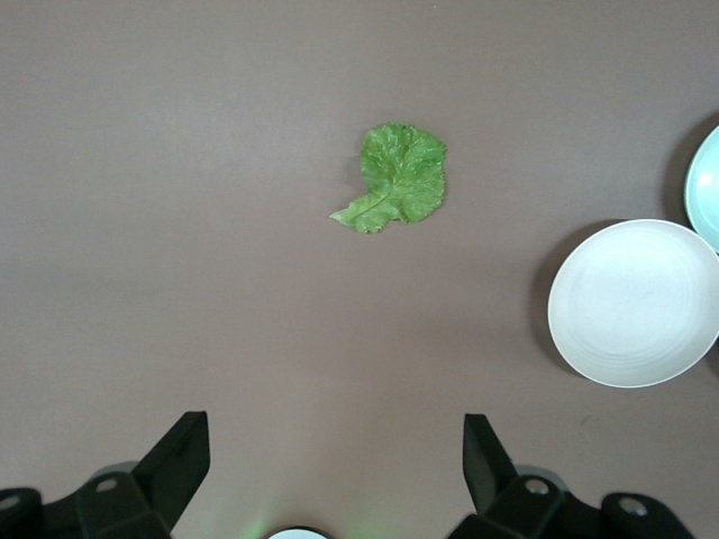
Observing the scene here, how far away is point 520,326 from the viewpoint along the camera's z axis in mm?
601

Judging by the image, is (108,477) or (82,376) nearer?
(108,477)

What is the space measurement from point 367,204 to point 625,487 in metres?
0.559

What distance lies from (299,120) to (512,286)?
14.23 inches

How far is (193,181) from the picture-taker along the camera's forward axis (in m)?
0.592

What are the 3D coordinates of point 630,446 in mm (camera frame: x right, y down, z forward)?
(386, 248, 623)

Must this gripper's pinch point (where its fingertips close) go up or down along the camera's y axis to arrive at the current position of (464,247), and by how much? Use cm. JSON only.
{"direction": "up", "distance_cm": 9.8}

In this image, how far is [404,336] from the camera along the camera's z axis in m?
0.615

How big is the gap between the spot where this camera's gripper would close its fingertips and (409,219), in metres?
0.442

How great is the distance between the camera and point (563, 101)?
54.4 cm

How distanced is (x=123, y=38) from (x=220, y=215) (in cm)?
25.7

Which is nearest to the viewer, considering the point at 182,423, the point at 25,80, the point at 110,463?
the point at 182,423

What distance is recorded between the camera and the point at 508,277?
590 millimetres

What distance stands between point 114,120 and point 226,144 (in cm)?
15.8

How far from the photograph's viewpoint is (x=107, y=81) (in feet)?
1.885

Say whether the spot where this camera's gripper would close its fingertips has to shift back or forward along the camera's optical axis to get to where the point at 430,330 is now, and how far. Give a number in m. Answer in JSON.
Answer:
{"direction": "forward", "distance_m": 0.446}

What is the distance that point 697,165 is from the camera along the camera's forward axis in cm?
53.0

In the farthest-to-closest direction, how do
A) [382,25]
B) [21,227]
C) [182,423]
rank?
[21,227] > [382,25] > [182,423]

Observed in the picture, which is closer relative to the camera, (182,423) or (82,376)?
(182,423)

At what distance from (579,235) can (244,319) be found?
0.473m

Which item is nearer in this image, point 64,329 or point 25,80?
point 25,80

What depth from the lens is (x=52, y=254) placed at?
625 millimetres

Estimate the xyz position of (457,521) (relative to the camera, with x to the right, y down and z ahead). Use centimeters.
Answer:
(14.5, 38.0, 66.3)

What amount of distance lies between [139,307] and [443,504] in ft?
1.777

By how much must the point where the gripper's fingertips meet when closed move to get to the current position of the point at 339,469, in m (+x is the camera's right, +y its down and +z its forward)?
(-0.025, 0.235, 0.496)

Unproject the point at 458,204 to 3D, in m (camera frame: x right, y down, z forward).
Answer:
(0.127, -0.092, 0.576)

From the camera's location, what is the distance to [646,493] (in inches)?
24.96
